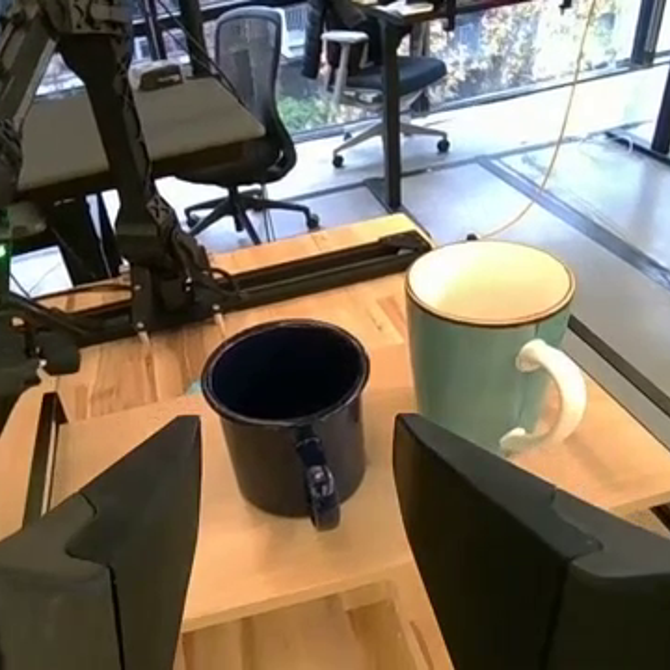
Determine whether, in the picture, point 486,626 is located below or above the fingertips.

below

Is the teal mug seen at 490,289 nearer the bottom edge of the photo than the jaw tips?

no

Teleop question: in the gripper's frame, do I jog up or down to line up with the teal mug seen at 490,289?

down

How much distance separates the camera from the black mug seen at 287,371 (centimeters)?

roughly 41.5 cm

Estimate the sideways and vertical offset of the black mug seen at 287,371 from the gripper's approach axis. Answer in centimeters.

right by 1.7 cm and down by 11.3 cm

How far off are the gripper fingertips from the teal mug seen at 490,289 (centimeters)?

roughly 27.6 cm

